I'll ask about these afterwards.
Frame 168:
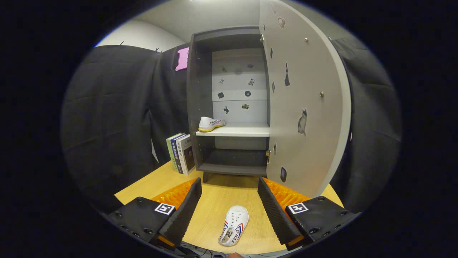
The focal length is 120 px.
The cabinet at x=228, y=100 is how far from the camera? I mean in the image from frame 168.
70.7 cm
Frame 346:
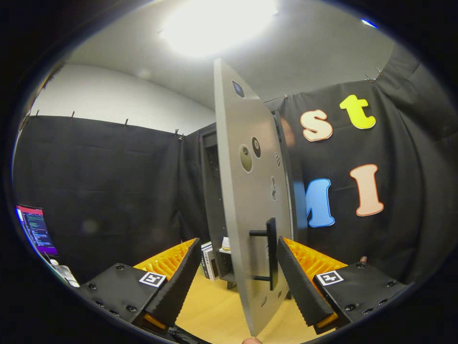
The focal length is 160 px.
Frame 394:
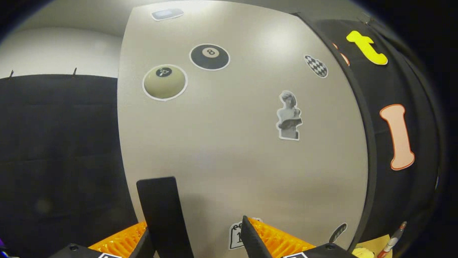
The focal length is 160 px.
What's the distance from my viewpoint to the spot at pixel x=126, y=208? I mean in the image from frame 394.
66.6 cm
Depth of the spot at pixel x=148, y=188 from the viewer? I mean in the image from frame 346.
108.2 cm
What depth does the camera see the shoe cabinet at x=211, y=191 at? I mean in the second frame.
68.4 cm
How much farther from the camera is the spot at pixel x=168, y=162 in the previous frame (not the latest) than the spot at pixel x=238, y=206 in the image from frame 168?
91.7 cm
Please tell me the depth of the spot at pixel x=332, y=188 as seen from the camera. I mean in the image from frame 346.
66.2 cm
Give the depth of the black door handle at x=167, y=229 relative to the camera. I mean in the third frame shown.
9.9 cm
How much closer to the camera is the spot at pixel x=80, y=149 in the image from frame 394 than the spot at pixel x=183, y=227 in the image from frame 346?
60.6 cm
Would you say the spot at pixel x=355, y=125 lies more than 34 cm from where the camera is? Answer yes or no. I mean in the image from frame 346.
Yes
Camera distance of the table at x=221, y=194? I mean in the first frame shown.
46.1 cm
